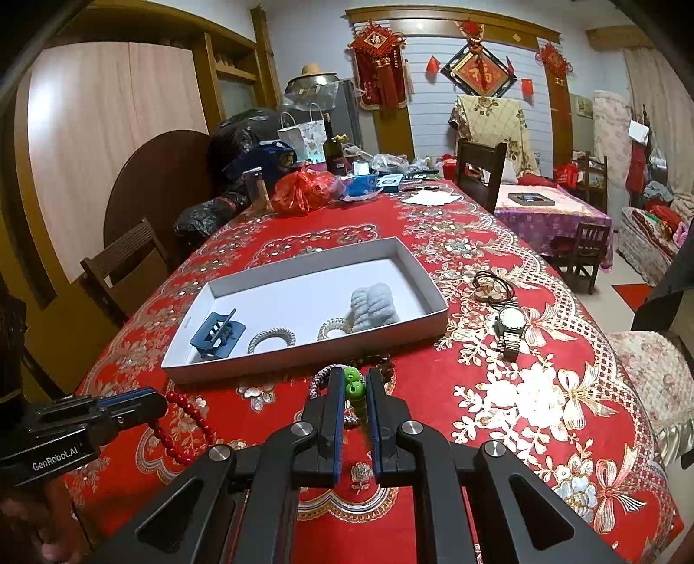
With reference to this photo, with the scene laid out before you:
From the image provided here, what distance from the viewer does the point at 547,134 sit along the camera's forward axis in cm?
190.5

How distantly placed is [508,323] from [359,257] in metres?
0.26

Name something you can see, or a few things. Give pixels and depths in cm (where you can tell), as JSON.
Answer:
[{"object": "wristwatch", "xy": [509, 330], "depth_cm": 24.7}, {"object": "bottle", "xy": [333, 150], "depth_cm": 93.5}, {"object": "dark corded pendant", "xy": [492, 283], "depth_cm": 32.9}, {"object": "green bead bracelet", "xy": [353, 388]}]

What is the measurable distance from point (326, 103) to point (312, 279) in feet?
6.10

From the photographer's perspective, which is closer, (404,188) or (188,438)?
(188,438)

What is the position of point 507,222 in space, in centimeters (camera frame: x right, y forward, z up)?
(103.4, 146.5, 56.6)

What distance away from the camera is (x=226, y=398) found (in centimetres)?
25.5

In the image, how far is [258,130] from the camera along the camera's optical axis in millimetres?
1151

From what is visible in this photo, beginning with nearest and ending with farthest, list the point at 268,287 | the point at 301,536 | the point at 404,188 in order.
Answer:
the point at 301,536
the point at 268,287
the point at 404,188

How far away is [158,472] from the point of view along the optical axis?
0.588ft

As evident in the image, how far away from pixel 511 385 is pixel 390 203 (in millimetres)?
631

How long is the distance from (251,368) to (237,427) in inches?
2.62

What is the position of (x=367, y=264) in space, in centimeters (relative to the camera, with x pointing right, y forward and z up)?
(2.9, 43.0, 7.1)

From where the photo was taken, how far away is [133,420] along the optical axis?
0.12 metres

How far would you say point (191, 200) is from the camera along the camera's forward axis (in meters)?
1.18

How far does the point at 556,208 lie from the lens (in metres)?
1.38

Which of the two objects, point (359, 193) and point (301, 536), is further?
point (359, 193)

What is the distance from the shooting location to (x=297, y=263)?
1.410ft
